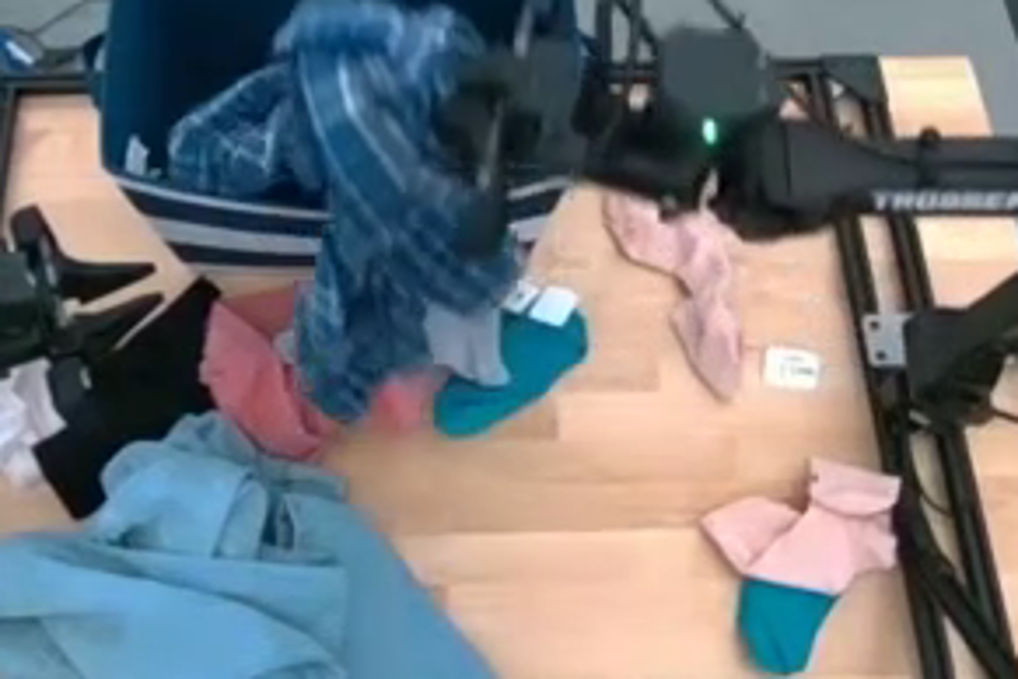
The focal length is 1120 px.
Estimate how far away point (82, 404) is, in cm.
83.4
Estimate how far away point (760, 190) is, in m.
0.676
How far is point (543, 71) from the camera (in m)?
0.626
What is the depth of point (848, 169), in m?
0.678
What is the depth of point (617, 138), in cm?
67.5
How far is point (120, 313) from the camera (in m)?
0.887
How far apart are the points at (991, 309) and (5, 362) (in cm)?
76.2
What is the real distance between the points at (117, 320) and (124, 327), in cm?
1.5
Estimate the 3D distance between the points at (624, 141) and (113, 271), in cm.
44.5
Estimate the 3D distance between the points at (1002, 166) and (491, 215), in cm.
30.5
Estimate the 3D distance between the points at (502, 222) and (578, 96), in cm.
8.9
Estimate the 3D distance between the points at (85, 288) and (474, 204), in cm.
40.3
